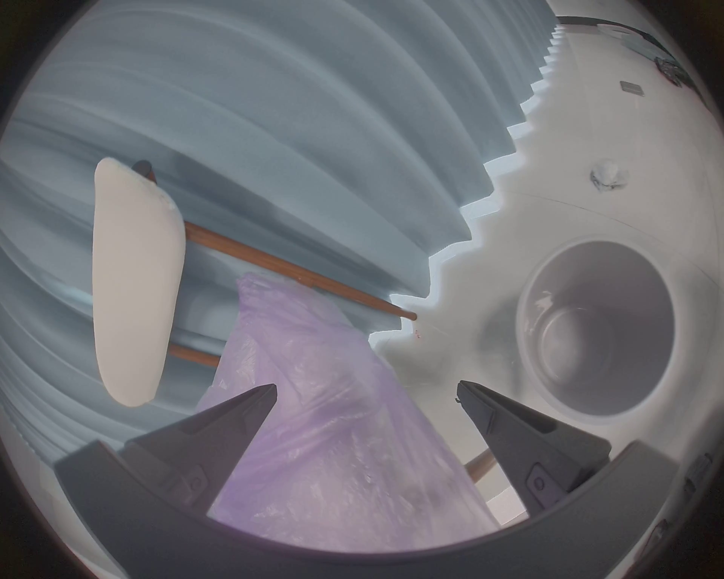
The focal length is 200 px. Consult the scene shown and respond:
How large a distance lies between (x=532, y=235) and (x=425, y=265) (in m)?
0.317

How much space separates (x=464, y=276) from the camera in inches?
20.70

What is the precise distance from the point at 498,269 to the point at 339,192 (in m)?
0.442

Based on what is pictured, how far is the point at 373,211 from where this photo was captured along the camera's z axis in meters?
0.447

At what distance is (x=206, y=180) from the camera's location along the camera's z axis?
0.234 m

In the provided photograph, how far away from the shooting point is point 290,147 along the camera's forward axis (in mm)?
311

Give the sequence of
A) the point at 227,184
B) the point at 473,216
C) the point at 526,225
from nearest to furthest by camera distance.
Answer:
the point at 227,184, the point at 526,225, the point at 473,216

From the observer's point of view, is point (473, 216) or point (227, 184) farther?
point (473, 216)

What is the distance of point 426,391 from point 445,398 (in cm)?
5.8

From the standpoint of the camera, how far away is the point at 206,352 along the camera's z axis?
37.8cm

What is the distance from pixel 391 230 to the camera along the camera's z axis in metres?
0.487

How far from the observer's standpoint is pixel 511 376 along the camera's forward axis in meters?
0.349

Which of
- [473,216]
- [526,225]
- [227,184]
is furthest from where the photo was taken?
[473,216]

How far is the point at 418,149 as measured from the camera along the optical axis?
0.413 metres

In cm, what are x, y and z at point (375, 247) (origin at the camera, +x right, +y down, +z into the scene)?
(2.9, -9.3, 42.5)

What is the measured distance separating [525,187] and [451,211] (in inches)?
11.69

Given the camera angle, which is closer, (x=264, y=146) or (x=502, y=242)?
(x=264, y=146)

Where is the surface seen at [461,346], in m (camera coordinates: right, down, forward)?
(0.259, 0.148, 0.464)

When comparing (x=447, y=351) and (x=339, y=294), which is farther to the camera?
(x=447, y=351)

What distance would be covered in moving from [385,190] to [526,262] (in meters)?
0.393

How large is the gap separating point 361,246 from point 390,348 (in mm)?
382

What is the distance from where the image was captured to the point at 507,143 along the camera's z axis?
436mm

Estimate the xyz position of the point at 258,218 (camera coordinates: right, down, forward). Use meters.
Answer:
(-0.214, -0.148, 0.359)
